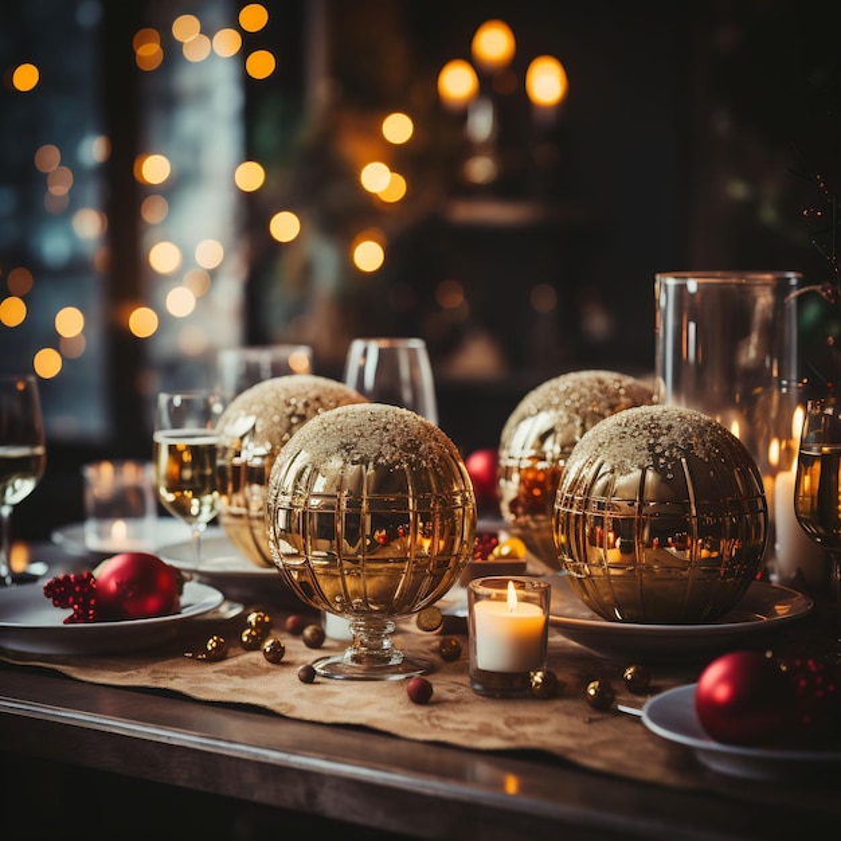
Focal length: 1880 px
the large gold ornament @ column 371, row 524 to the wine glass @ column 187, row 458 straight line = 0.3 m
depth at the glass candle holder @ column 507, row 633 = 1.3 m
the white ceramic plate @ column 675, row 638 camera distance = 1.3 m
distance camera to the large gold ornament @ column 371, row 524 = 1.3 m
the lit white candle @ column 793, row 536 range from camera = 1.6 m
